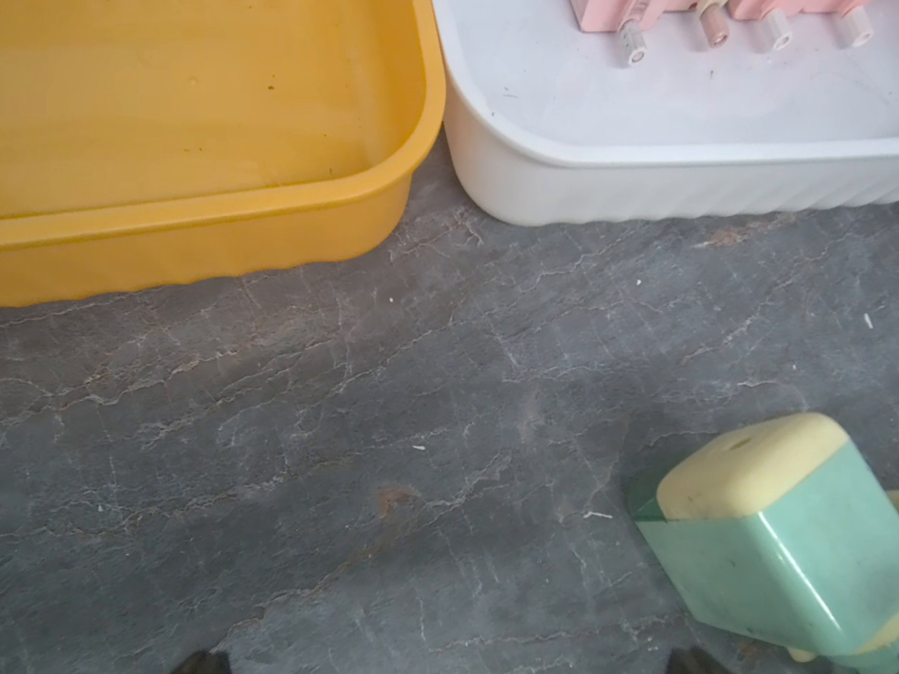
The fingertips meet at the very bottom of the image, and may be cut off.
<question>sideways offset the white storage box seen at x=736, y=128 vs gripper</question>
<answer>right 18.3 cm</answer>
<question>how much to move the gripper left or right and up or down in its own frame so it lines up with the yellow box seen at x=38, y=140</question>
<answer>left 19.6 cm, up 9.3 cm</answer>
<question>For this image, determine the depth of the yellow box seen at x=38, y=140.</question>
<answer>22.6 cm</answer>
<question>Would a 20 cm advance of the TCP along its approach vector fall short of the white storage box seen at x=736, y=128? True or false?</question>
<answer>true</answer>
